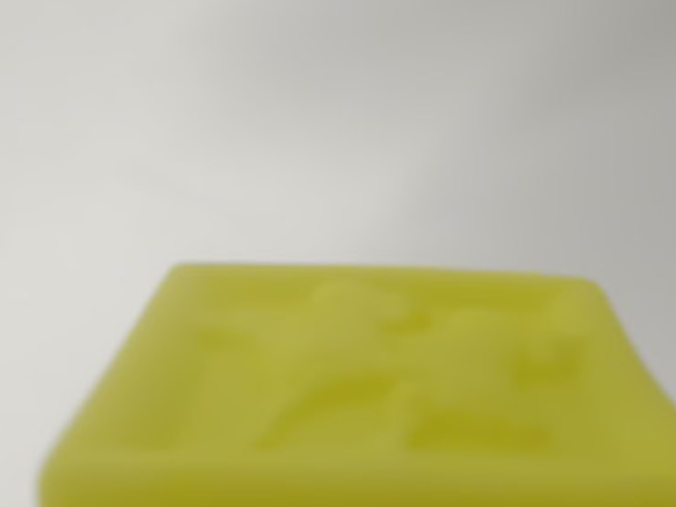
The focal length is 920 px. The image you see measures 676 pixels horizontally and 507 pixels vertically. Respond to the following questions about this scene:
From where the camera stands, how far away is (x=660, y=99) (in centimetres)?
27.4

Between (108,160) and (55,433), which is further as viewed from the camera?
(55,433)

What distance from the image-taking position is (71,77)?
11.07 inches

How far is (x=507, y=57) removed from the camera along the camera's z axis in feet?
0.90

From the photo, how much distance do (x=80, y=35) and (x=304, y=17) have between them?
0.07 metres

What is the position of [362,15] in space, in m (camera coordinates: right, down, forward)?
(0.007, -0.070, 0.272)

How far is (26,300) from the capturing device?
30.2cm

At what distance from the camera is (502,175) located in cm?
28.3

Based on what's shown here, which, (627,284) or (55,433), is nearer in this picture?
(627,284)

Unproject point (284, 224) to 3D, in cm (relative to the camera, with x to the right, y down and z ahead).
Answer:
(-1.7, -0.9, 29.1)

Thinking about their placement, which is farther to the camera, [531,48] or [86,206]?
[86,206]

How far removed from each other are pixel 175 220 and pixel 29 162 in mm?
47

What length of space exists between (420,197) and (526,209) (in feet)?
0.11

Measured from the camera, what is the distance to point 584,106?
0.28 meters

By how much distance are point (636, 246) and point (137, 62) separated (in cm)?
16.3

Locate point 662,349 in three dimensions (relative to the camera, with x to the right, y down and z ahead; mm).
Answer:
(106, 32, 297)

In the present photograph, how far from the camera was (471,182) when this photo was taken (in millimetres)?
284

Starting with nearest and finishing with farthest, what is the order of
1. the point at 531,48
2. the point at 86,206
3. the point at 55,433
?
the point at 531,48 < the point at 86,206 < the point at 55,433

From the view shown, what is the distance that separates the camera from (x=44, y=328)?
0.998 ft

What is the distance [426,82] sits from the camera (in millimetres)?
276

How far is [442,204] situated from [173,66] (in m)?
0.09

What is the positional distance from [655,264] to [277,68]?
13.3cm

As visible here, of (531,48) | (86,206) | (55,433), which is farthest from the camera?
(55,433)
